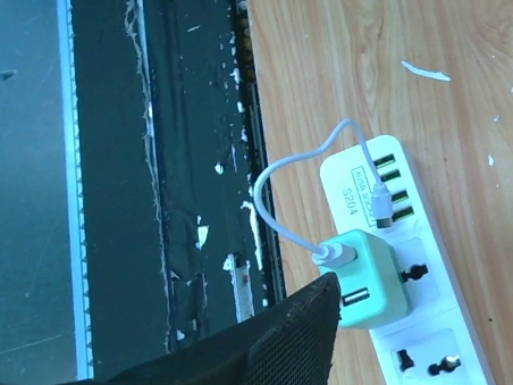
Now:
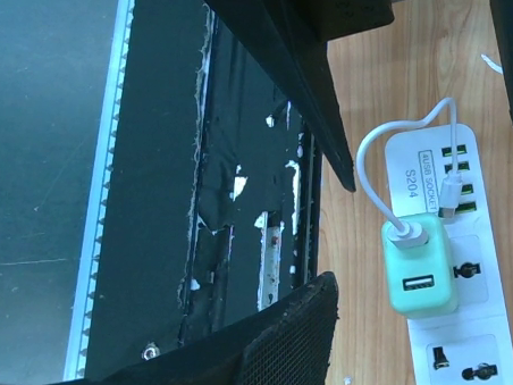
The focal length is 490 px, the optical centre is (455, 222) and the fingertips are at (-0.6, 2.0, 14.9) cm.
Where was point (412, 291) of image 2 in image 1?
[351, 305]
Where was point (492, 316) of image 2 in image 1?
[446, 311]
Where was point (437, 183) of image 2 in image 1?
[373, 196]
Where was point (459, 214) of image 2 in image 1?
[397, 221]
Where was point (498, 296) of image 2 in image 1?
[449, 291]
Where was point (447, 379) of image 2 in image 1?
[415, 378]
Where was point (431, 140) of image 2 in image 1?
[361, 156]
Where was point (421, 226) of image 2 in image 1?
[342, 245]
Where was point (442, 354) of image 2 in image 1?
[406, 356]
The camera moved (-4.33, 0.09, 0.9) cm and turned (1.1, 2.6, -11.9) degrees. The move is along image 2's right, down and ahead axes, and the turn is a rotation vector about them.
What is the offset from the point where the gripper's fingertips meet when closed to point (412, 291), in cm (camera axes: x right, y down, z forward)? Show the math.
Match in image 1: (351, 305)
Lens distortion: small
Corrected for the turn = (351, 305) rotated by (-1.1, -2.6, 11.9) degrees = (311, 290)
Shift in x = 311 - 412 = -101 px
Pixels from centre = 311 - 455 = -144 px
Depth = (focal length · move right - pixels from centre · move ahead) / shift = (490 · (-4.33) - (-144) · 0.9) / (-101) = (-2121.7 - (-129.6)) / (-101) = -1992.1 / (-101) = 19.7 cm
Right of the camera = (x - centre x) · depth / focal length = (412 - 455) · 19.7 / 490 = -1.7 cm
Down from the camera = (y - centre y) · depth / focal length = (291 - 222) · 19.7 / 490 = 2.8 cm
Offset = (right, down, depth) - fingertips = (-1.7, 2.8, 19.7) - (-0.6, 2.0, 14.9) = (-1.1, 0.8, 4.8) cm
Between the fingers? no
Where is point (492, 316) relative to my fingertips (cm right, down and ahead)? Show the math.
Match in image 1: (446, 311)
Lens distortion: small
Corrected for the turn = (446, 311) rotated by (-1.1, -2.6, 11.9) degrees = (405, 315)
Shift in x = 405 - 492 = -87 px
Pixels from centre = 405 - 455 = -50 px
Depth = (focal length · move right - pixels from centre · move ahead) / shift = (490 · (-4.33) - (-50) · 0.9) / (-87) = (-2121.7 - (-45)) / (-87) = -2076.7 / (-87) = 23.9 cm
Right of the camera = (x - centre x) · depth / focal length = (492 - 455) · 23.9 / 490 = 1.8 cm
Down from the camera = (y - centre y) · depth / focal length = (316 - 222) · 23.9 / 490 = 4.6 cm
Offset = (right, down, depth) - fingertips = (1.8, 4.6, 23.9) - (-0.6, 2.0, 14.9) = (2.4, 2.6, 9.0) cm
Between the fingers? no
